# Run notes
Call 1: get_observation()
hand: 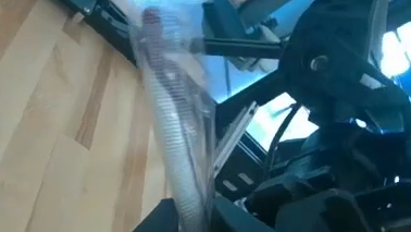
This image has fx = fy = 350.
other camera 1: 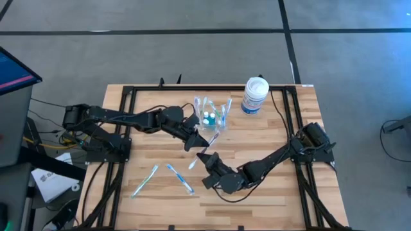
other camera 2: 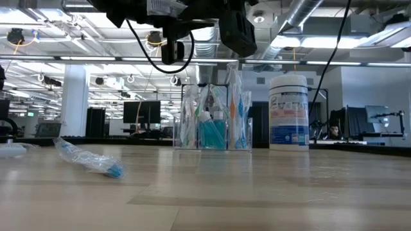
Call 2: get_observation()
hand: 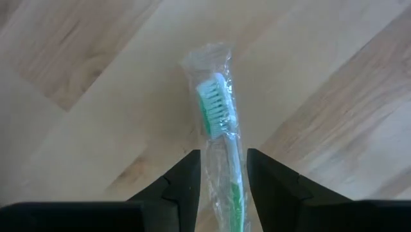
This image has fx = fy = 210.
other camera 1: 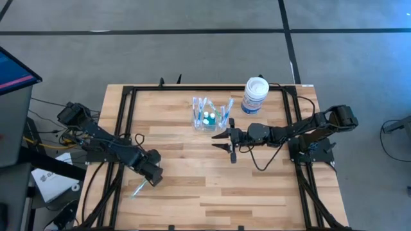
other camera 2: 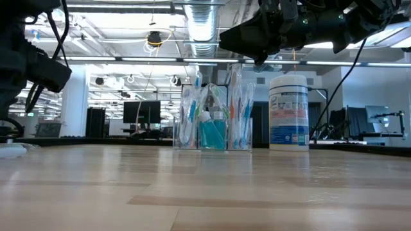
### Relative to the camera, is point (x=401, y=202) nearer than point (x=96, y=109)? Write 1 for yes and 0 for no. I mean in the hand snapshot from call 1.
1

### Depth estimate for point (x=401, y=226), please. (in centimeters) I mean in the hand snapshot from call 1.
14.9

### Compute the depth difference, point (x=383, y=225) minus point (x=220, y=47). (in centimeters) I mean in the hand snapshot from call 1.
-42.1

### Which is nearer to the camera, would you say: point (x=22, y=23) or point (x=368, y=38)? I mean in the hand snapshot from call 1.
point (x=368, y=38)

